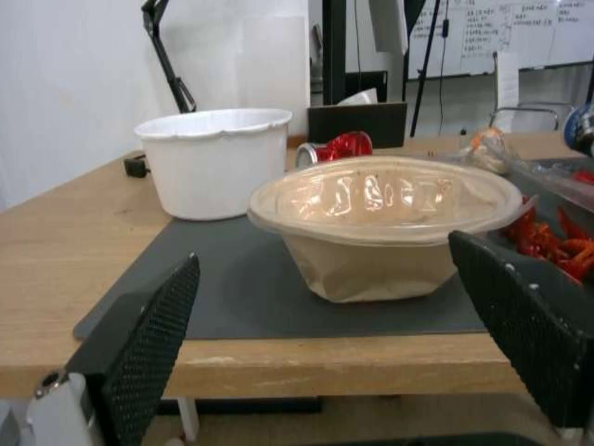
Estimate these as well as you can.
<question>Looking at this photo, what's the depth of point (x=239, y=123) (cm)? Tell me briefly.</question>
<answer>Its depth is about 55 centimetres.</answer>
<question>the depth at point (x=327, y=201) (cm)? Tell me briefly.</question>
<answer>30 centimetres.</answer>
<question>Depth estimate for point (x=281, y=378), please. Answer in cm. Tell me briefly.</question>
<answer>21 centimetres from the camera.</answer>
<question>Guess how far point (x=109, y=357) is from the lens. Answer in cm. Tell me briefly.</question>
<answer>The camera is 7 centimetres from point (x=109, y=357).</answer>
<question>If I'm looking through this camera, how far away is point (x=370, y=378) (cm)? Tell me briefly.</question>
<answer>Close to 21 centimetres.</answer>
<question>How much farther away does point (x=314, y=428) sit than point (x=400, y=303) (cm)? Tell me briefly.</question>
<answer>Estimated 81 centimetres.</answer>
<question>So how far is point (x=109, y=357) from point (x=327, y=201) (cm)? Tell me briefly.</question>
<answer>Around 24 centimetres.</answer>
